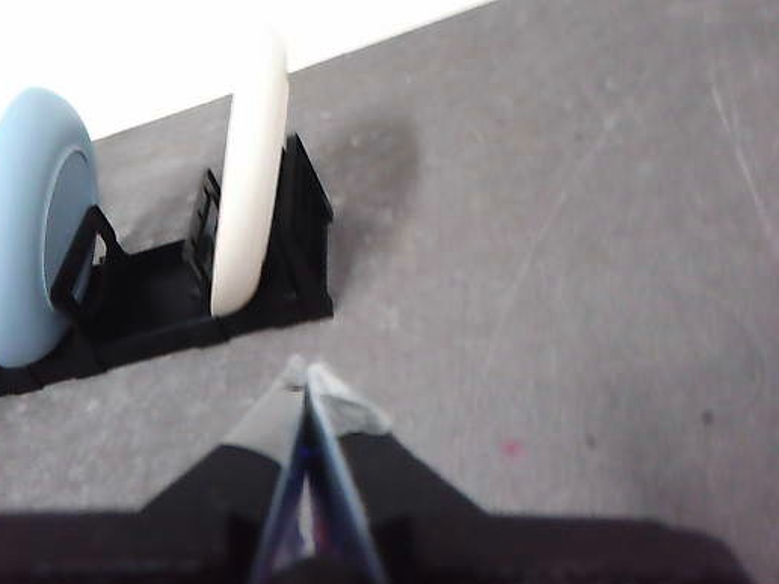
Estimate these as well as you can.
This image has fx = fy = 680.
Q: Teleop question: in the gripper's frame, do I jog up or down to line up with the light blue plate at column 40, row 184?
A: down
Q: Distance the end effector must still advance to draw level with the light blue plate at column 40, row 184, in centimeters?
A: 29.3
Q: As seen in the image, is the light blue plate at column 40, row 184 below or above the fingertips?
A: above
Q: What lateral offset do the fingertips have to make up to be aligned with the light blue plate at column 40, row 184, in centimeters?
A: left 16.5
